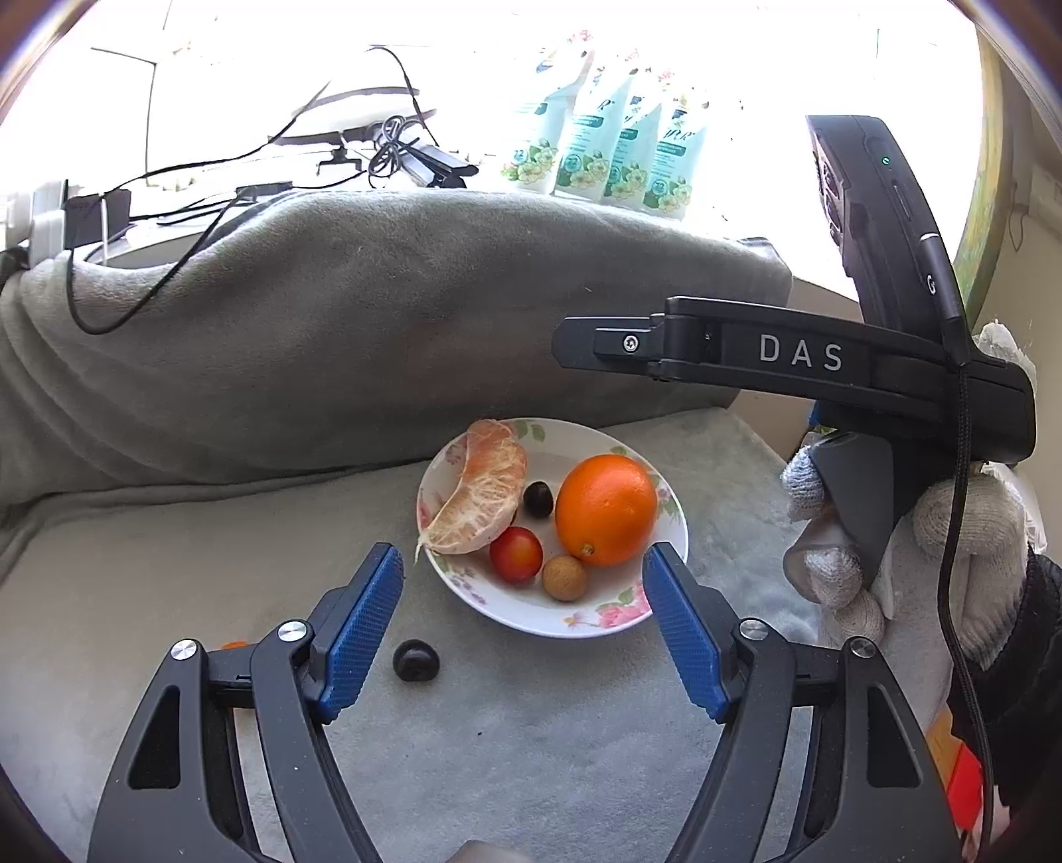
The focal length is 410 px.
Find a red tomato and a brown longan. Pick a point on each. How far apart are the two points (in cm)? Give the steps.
Red tomato: pixel (516, 555), depth: about 22.7 cm
Brown longan: pixel (565, 578), depth: about 22.1 cm
Offset across the image: about 3.0 cm
Depth offset = 22.7 - 22.1 = 0.6 cm
Straight-line distance = sqrt(offset across the image^2 + depth offset^2) = sqrt(3.0^2 + 0.6^2) = 3.1 cm
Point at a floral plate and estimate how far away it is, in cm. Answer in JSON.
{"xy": [598, 615], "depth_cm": 21.0}
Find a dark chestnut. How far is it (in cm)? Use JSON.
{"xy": [538, 500], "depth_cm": 27.1}
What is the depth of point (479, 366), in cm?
27.2
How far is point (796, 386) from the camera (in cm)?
7.6
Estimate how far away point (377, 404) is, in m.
0.252
